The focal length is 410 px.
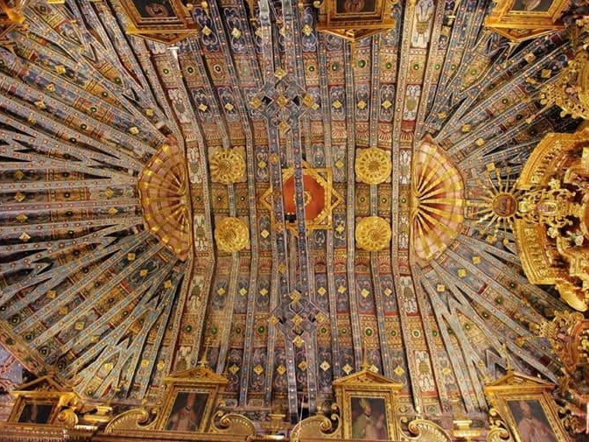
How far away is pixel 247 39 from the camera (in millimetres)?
9876

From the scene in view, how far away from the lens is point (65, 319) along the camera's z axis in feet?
36.4

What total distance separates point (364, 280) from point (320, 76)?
18.5 feet

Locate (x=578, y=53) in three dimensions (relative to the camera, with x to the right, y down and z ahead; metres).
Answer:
(5.79, -3.41, 8.52)

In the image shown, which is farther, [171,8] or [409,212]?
[409,212]

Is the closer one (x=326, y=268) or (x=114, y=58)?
(x=114, y=58)

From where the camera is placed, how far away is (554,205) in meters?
9.45

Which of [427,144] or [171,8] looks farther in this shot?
[427,144]

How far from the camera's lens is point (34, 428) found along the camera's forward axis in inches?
376

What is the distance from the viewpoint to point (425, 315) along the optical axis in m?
11.1

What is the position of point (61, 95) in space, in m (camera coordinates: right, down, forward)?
(-5.91, -3.18, 10.43)

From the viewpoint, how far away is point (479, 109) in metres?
10.3

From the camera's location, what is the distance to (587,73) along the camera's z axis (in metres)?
8.30

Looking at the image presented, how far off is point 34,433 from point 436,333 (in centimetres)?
1011

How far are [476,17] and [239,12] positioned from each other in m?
5.32

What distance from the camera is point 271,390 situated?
10.5 meters

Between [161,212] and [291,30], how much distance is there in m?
6.26

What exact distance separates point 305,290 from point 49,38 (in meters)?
8.57

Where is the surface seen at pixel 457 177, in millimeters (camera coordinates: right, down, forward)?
(4379, -1178, 11211)

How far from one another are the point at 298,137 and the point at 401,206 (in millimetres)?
3627

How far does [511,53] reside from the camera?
9594mm
